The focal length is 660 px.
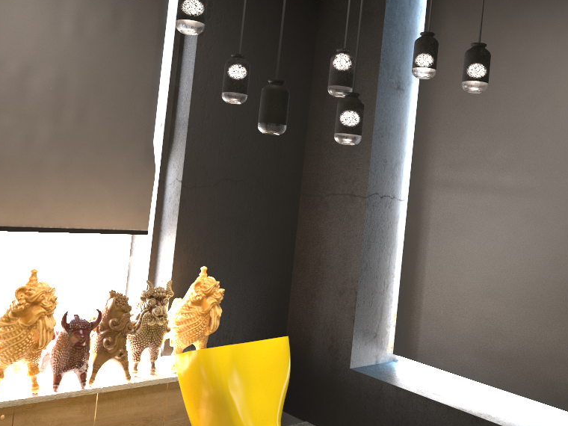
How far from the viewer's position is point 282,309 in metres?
5.20

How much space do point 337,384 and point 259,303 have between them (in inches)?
31.9

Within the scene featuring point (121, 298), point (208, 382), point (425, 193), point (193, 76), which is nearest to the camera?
point (208, 382)

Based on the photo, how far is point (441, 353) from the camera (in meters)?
4.70

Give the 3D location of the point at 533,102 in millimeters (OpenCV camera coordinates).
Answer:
(1623, -714, 4229)

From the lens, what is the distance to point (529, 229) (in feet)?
13.9

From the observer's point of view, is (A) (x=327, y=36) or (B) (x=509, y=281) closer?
(B) (x=509, y=281)

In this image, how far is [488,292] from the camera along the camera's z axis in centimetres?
444

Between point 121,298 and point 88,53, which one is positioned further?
point 88,53

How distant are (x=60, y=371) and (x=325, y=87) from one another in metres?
2.76

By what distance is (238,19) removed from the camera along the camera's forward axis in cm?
462

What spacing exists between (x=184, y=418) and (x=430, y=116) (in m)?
2.67

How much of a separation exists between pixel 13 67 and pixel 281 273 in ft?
7.98

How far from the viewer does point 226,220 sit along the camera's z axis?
4.74 metres

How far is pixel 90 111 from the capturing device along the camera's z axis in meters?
4.20

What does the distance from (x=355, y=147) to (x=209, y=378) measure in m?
2.09

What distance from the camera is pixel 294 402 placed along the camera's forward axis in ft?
16.9

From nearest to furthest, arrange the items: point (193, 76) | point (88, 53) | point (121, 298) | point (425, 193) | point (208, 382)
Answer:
1. point (208, 382)
2. point (121, 298)
3. point (88, 53)
4. point (193, 76)
5. point (425, 193)

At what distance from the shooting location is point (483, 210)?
14.7ft

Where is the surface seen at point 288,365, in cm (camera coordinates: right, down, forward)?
(3, 85, 378)

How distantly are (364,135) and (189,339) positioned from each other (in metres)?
1.86

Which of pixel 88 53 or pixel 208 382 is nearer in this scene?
pixel 208 382

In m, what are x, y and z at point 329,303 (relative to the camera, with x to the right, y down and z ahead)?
(0.34, 0.66, 4.92)
